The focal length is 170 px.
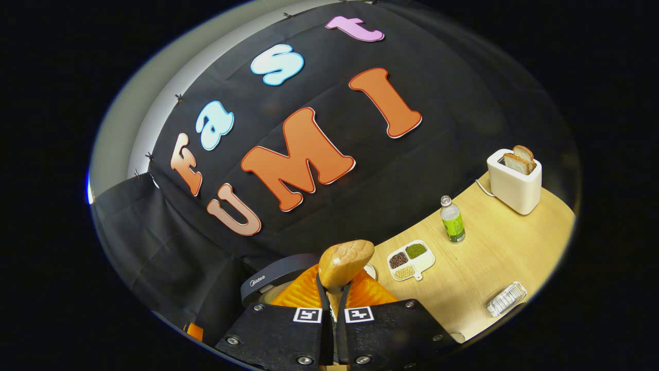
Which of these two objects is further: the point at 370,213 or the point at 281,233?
the point at 281,233

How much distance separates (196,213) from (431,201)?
1.285m

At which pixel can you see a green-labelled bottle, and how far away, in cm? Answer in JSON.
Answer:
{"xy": [453, 220], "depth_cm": 36.9}

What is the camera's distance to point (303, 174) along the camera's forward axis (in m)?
0.612

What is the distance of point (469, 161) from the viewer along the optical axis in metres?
0.542

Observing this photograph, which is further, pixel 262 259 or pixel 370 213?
pixel 262 259

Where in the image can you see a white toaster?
(515, 183)

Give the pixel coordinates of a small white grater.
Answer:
(507, 299)

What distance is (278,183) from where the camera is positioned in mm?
630

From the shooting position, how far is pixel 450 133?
1.662ft

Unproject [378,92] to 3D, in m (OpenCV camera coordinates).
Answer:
(0.168, -0.393, 0.475)

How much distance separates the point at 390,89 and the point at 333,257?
627 millimetres

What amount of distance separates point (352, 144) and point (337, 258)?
52.3cm

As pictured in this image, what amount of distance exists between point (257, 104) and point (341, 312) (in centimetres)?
69.3

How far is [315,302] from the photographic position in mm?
75

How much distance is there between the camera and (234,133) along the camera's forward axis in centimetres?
55.6

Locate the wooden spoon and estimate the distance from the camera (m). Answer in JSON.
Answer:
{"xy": [345, 263], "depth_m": 0.093}

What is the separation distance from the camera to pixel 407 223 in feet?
2.236

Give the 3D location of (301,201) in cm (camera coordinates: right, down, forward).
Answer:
(-12.1, 5.8, 66.0)

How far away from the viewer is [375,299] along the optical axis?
77mm

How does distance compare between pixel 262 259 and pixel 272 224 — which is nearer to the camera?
pixel 272 224
